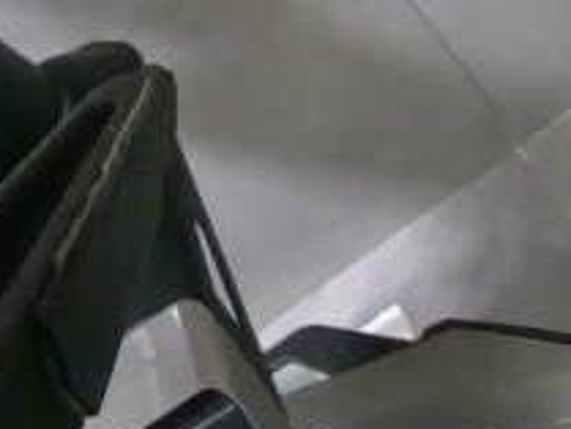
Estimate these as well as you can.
The range from the camera to the spot at <476, 230> is 91.9 cm.
The spot at <416, 58> sits 78.4 cm from the camera.
The vector from the spot at <490, 392> to the spot at <416, 58> has a length of 33.4 cm.
Looking at the spot at <394, 6> and the spot at <490, 392>, the one further back is the spot at <394, 6>.
Between the spot at <490, 394> and the spot at <340, 173>, the lens is nearest to the spot at <490, 394>.
